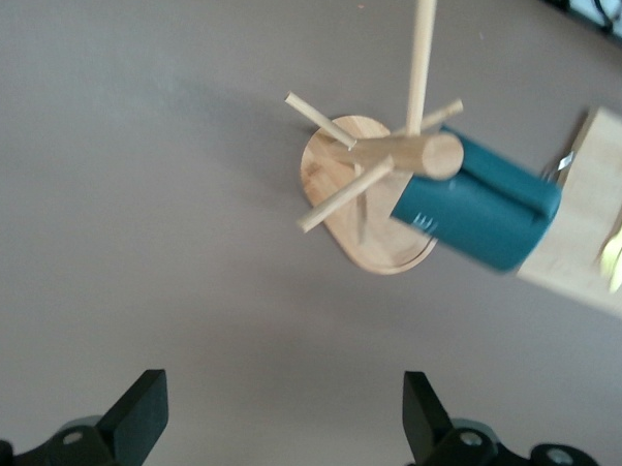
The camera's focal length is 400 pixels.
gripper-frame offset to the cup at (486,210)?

right 127mm, then up 75mm, then forward 108mm

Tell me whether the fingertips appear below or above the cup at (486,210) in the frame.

below

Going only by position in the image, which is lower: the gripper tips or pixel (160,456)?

pixel (160,456)

